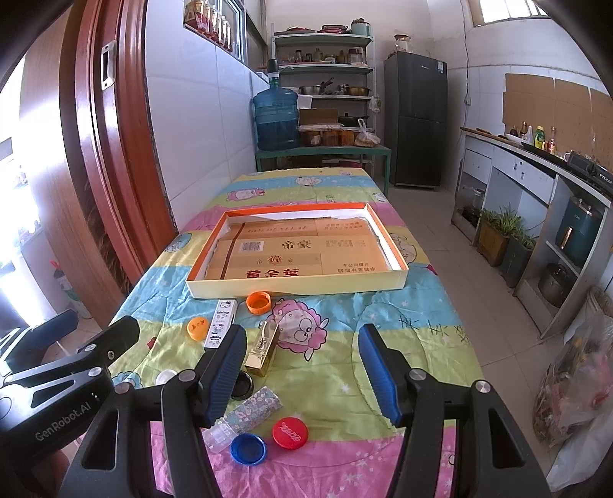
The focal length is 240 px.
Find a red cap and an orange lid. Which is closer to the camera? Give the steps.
Red cap: at (290, 433), depth ≈ 15.8 cm
Orange lid: at (258, 301), depth ≈ 29.6 cm
Depths: 15.8 < 29.6
Closer: red cap
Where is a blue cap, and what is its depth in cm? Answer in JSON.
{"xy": [248, 448], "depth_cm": 15.2}
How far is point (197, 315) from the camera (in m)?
0.28
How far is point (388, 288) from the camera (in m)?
0.30
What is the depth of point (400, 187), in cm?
220.4
